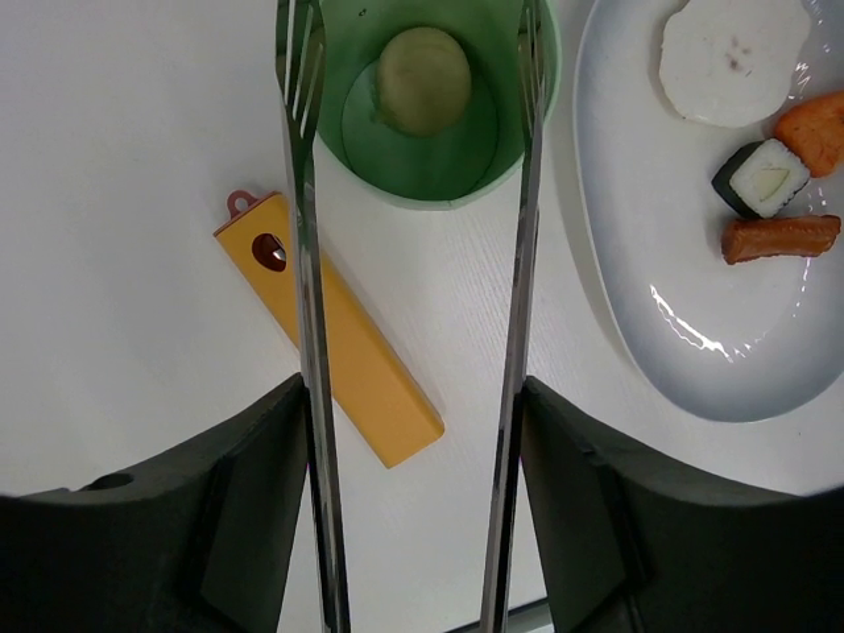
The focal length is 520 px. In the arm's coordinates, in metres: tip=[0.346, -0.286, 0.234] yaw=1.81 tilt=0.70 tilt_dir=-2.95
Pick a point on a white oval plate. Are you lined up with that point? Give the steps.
White oval plate: pixel (740, 342)
Going straight down, the gripper lands at: (408, 296)
Offset right in the picture ~ 0.242 m
Offset up in the picture ~ -0.029 m
Picture right, in the arm's axes = (cos(yaw), sin(yaw)) = (cos(1.81), sin(1.81)) = (-0.237, 0.972)
Picture up, in the arm's axes = (-sin(yaw), cos(yaw)) = (-0.972, -0.237)
Move = offset right * picture right + offset up * picture up = 0.242 * (-0.237, 0.972) + (-0.029) * (-0.972, -0.237) = (-0.029, 0.242) m
Target = tip + move = (0.346, -0.286) + (-0.029, 0.242) = (0.317, -0.044) m
Distance to move = sqrt((-0.029)**2 + 0.242**2) = 0.244 m
Lined up (within 0.02 m)? 0.244 >= 0.02, so no
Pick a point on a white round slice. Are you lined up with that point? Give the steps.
White round slice: pixel (731, 52)
Going straight down, the gripper lands at: (408, 296)
Offset right in the picture ~ 0.198 m
Offset up in the picture ~ 0.160 m
Picture right, in the arm's axes = (cos(yaw), sin(yaw)) = (cos(1.81), sin(1.81)) = (-0.237, 0.972)
Picture up, in the arm's axes = (-sin(yaw), cos(yaw)) = (-0.972, -0.237)
Move = offset right * picture right + offset up * picture up = 0.198 * (-0.237, 0.972) + 0.160 * (-0.972, -0.237) = (-0.202, 0.155) m
Target = tip + move = (0.346, -0.286) + (-0.202, 0.155) = (0.144, -0.131) m
Distance to move = sqrt((-0.202)**2 + 0.155**2) = 0.255 m
Lined up (within 0.02 m)? 0.255 >= 0.02, so no
